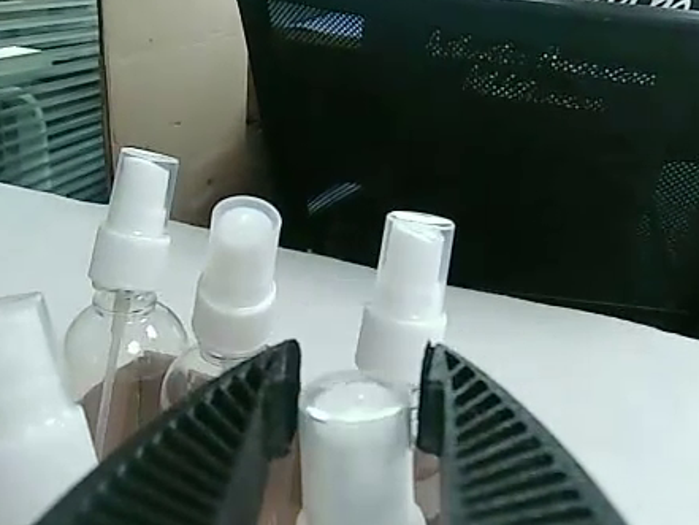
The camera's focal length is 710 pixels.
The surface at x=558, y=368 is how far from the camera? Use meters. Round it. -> 0.42
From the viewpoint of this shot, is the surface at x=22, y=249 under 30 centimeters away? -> No.
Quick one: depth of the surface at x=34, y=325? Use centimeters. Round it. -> 15
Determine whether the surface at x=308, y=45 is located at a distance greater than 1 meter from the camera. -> No.
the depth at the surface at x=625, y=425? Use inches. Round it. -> 15
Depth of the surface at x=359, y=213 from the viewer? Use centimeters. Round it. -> 65
